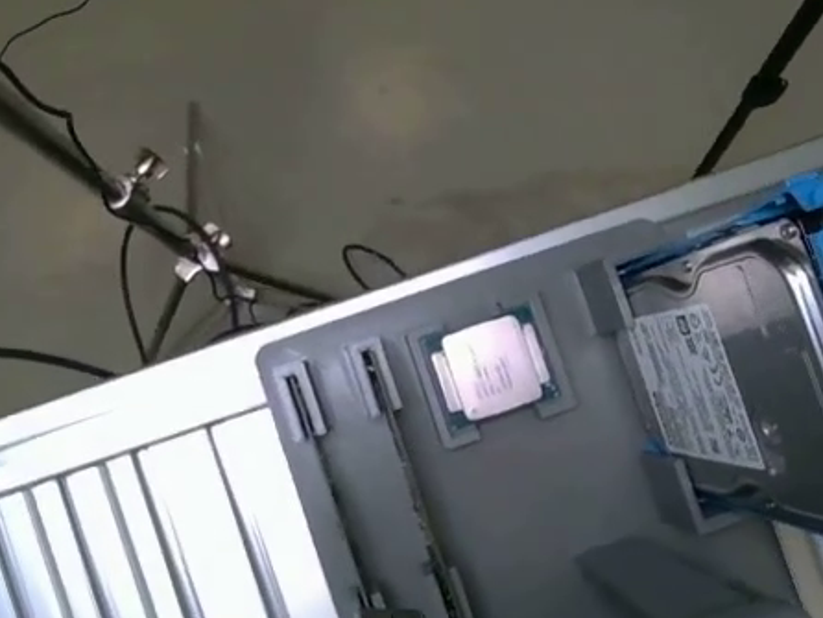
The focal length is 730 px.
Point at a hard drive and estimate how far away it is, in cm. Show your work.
Position in the image: (731, 347)
Edges: (697, 252), (794, 522)
Span in the image = sqrt((794 - 697)**2 + (522 - 252)**2) = 287 px
Real span ~ 9.9 cm
Distance from the camera = focal length * real span / span in the image = 730 * 9.9 / 287 = 25.2 cm
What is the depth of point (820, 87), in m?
1.21
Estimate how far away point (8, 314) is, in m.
1.23
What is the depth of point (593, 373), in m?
0.35
